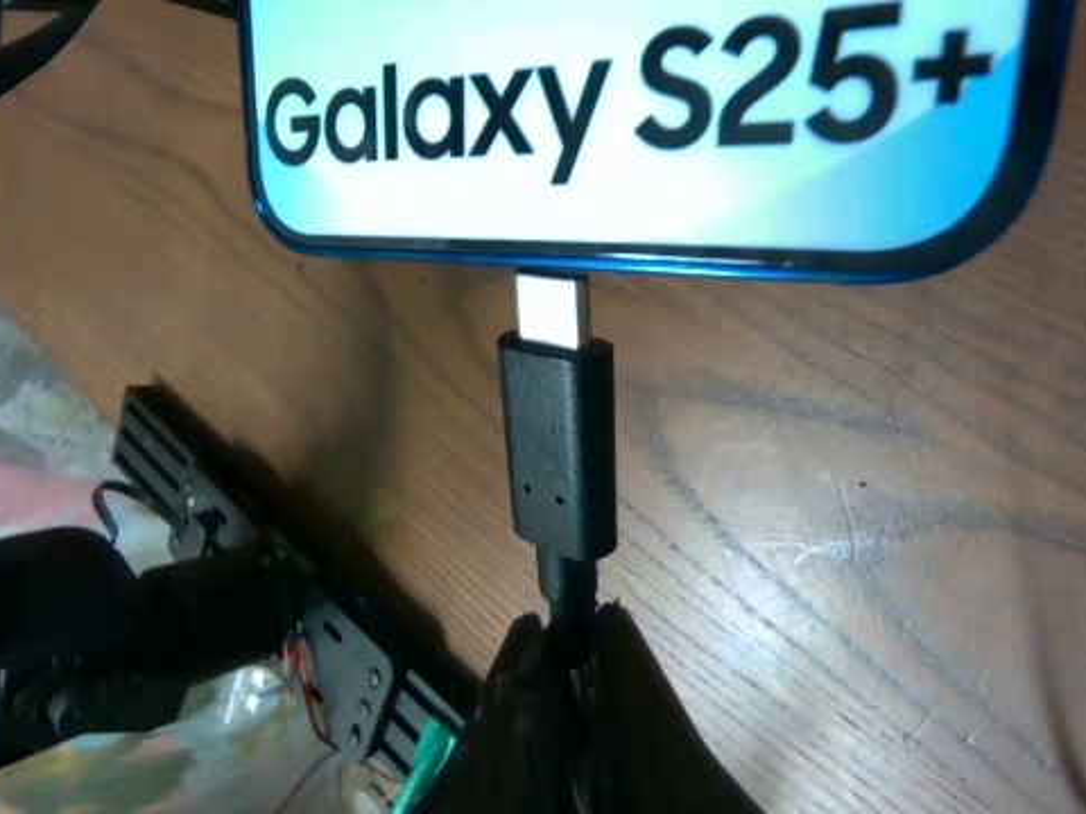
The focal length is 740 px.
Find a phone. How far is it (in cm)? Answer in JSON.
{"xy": [772, 139], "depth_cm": 5.4}
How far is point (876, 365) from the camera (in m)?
0.245
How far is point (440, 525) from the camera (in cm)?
36.6
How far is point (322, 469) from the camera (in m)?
0.417
